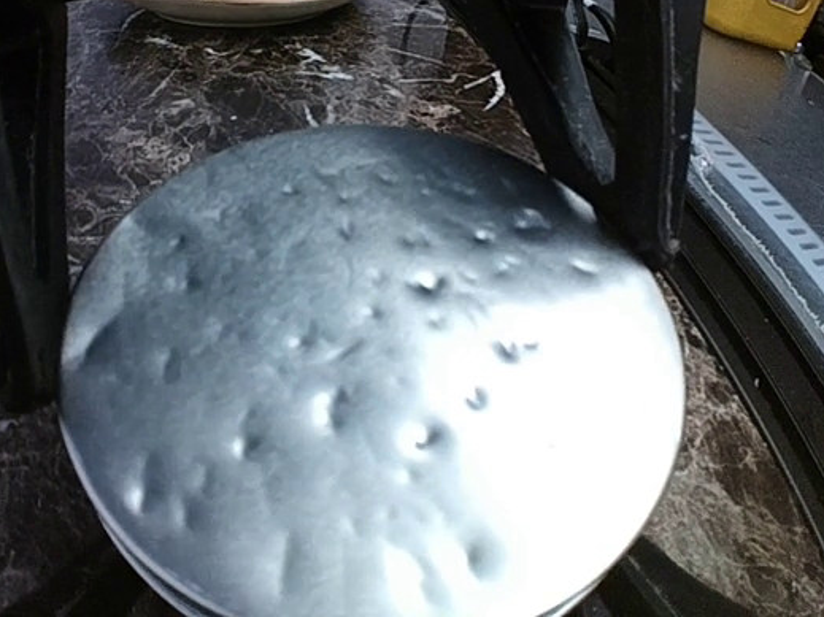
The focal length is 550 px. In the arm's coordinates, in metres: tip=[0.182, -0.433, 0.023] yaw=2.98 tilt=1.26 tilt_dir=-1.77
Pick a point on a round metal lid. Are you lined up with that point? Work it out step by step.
Round metal lid: at (367, 356)
Spot straight below the gripper: (364, 527)
Offset right in the image ≈ -0.006 m
Offset up in the image ≈ 0.003 m
Image right, in the arm's axes = (cos(yaw), sin(yaw)) = (cos(2.98), sin(2.98)) = (-0.987, 0.161)
Image up, in the arm's axes = (-sin(yaw), cos(yaw)) = (-0.161, -0.987)
Move = offset right * image right + offset up * image up = -0.006 * (-0.987, 0.161) + 0.003 * (-0.161, -0.987) = (0.005, -0.004) m
New position = tip + move = (0.182, -0.433) + (0.005, -0.004) = (0.187, -0.437) m
Distance to move = sqrt(0.005^2 + (-0.004)^2) = 0.006 m
Lined up (within 0.02 m)? 0.006 < 0.02, so yes
